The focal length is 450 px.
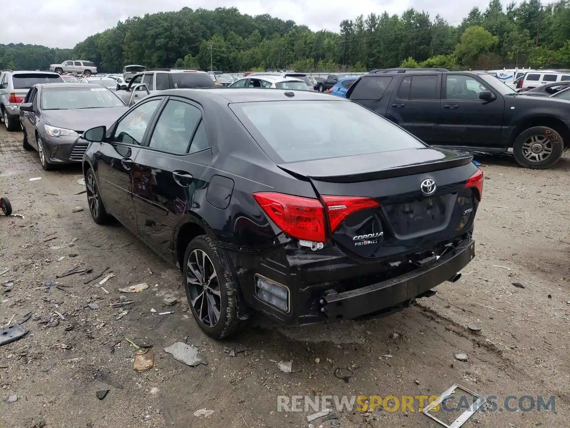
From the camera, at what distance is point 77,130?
858 cm

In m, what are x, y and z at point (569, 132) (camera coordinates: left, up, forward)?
(-5.25, 1.50, 8.38)

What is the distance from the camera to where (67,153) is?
335 inches

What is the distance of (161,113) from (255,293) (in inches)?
81.0

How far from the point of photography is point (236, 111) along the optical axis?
3287mm

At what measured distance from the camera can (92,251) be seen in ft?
16.4

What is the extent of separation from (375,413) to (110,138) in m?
3.78

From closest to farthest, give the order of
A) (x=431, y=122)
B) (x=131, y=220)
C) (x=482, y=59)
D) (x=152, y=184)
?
(x=152, y=184)
(x=131, y=220)
(x=431, y=122)
(x=482, y=59)

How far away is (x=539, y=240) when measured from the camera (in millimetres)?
5230

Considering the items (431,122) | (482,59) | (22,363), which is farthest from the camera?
(482,59)

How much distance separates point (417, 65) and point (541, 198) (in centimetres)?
6490

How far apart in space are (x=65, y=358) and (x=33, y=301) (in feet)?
3.42

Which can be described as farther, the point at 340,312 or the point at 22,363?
the point at 22,363

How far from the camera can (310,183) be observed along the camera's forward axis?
251 cm

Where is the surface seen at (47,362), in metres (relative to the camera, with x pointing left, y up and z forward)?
(1.60, -1.00, 3.07)

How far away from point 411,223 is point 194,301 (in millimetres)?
1738

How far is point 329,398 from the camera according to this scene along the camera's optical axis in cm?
274

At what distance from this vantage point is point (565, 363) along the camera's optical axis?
3.03 meters

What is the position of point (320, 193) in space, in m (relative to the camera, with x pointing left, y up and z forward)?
(-0.19, 0.11, 2.47)

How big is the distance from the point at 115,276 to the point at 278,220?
2524 millimetres

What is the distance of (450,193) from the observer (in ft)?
9.65

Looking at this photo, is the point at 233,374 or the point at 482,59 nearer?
the point at 233,374

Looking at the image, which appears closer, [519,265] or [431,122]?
[519,265]
